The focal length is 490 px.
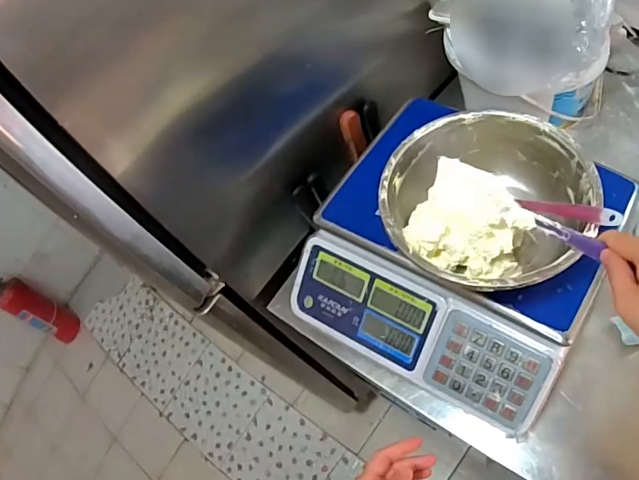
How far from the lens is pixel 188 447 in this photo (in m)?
1.427

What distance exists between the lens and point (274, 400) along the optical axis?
4.624ft

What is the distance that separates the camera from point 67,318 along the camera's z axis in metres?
1.776

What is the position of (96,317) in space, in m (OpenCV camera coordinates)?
(-0.886, 0.258, 1.771)

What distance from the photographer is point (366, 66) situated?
0.645 meters

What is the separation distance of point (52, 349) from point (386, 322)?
172.8 centimetres

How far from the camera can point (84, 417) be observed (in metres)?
1.601

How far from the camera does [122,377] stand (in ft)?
5.312

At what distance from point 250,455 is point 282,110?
1.085 m

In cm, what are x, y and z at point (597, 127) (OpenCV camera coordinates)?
(40.2, -18.6, 63.9)

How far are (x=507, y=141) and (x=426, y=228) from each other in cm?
14.4

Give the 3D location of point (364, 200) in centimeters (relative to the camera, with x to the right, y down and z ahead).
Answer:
(5.2, -4.7, 57.8)

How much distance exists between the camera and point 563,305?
438 millimetres

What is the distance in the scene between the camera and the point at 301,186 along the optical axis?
62.4 centimetres

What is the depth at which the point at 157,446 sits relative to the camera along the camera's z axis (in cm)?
145.3
